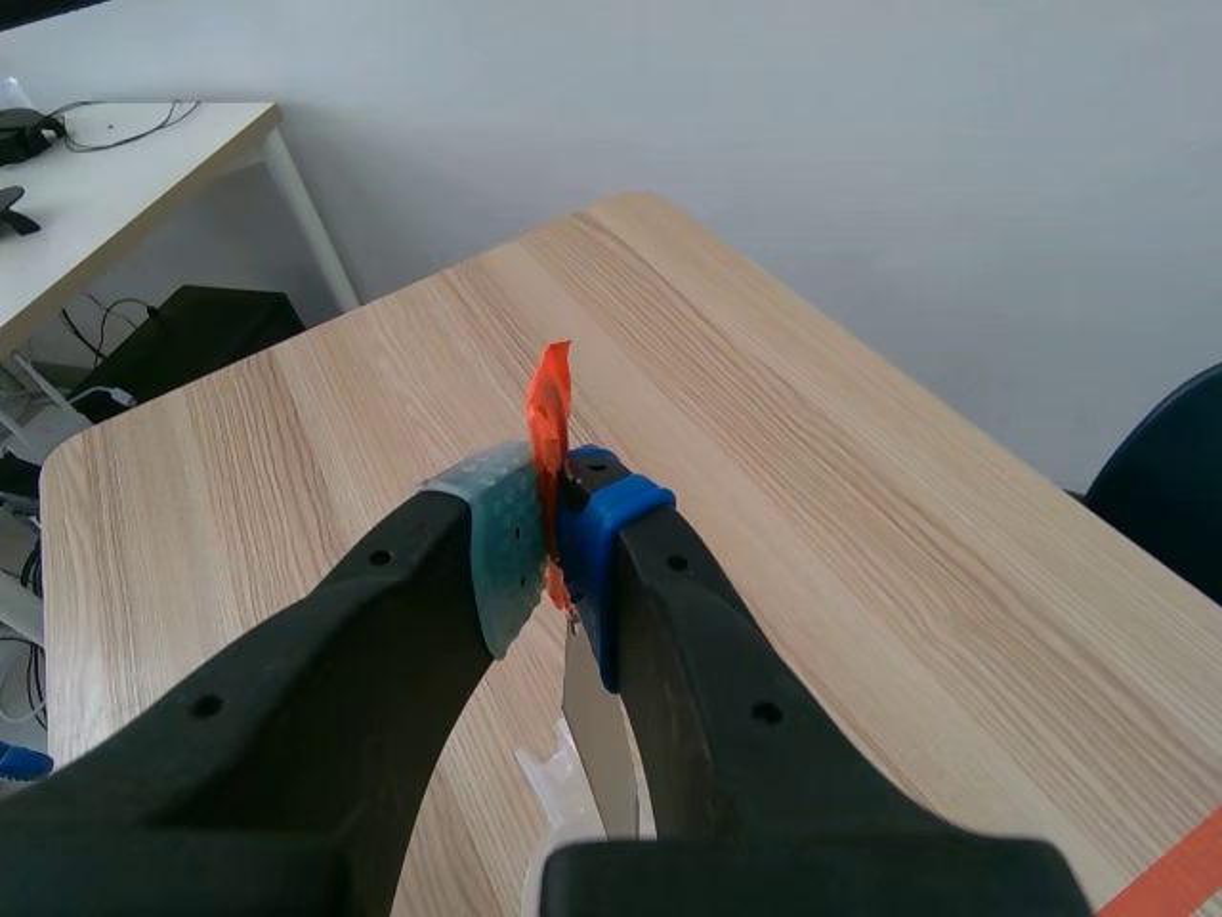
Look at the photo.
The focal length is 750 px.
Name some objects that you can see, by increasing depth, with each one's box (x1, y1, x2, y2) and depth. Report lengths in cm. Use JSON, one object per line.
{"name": "clear plastic object", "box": [516, 718, 605, 917], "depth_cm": 31.6}
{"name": "dark blue chair", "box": [1083, 365, 1222, 604], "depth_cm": 45.1}
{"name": "white desk", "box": [0, 101, 359, 357], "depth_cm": 91.2}

